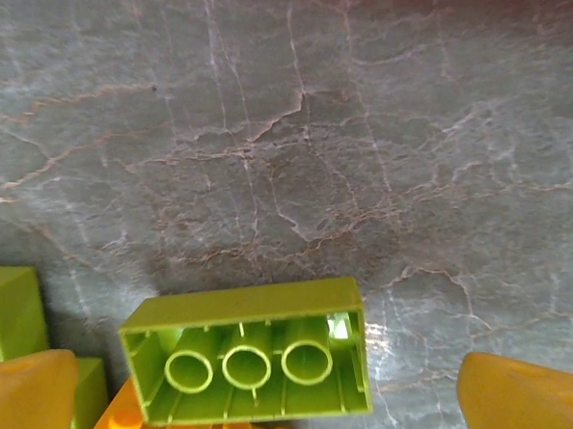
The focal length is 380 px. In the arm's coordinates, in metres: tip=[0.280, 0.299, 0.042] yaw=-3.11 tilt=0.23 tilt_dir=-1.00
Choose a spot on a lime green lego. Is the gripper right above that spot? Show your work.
Lime green lego: pixel (269, 352)
Spot straight below the gripper: (272, 356)
Offset right in the picture ≈ -0.001 m
Offset up in the picture ≈ 0.000 m
Picture right, in the arm's axes = (cos(yaw), sin(yaw)) = (cos(-3.11), sin(-3.11)) = (-1.000, -0.032)
Picture up, in the arm's axes = (-sin(yaw), cos(yaw)) = (0.032, -1.000)
Move = offset right × picture right + offset up × picture up = -0.001 × (-1.000, -0.032) + 0.000 × (0.032, -1.000) = (0.001, 0.000) m
New position = tip + move = (0.280, 0.299) + (0.001, 0.000) = (0.281, 0.299) m
Length of the move = √(0.001² + 0.000²) = 0.001 m
Lined up (within 0.02 m)? 0.001 < 0.02, so yes
